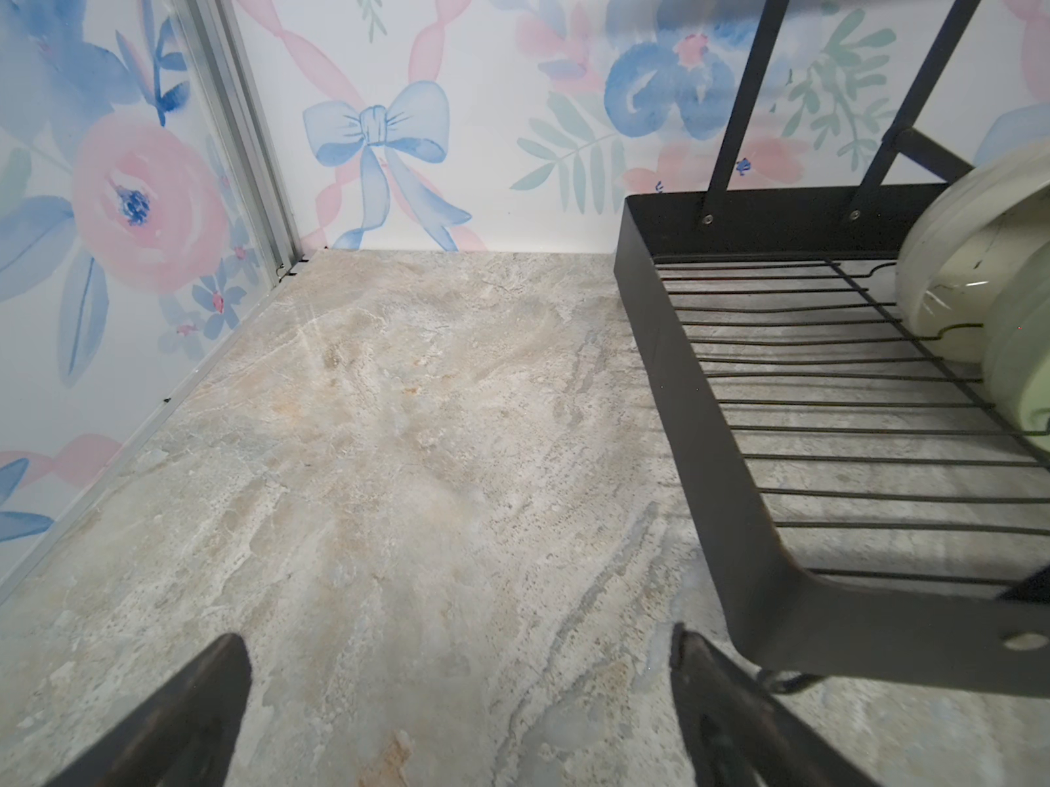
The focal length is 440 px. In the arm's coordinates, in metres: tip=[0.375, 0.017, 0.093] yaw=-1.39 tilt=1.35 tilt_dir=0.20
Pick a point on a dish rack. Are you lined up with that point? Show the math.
Dish rack: at (902, 539)
Going straight down, the gripper lands at: (481, 763)
Error right in the image ≈ 0.184 m
Error up in the image ≈ 0.069 m
Image right, in the arm's axes = (cos(yaw), sin(yaw)) = (cos(-1.39), sin(-1.39)) = (0.180, -0.984)
Image up, in the arm's axes = (-sin(yaw), cos(yaw)) = (0.984, 0.180)
Move = error right × image right + error up × image up = 0.184 × (0.180, -0.984) + 0.069 × (0.984, 0.180) = (0.101, -0.169) m
New position = tip + move = (0.375, 0.017) + (0.101, -0.169) = (0.476, -0.152) m
Length of the move = √(0.101² + (-0.169)²) = 0.197 m
Lined up (within 0.02 m)? 0.197 ≥ 0.02, so no
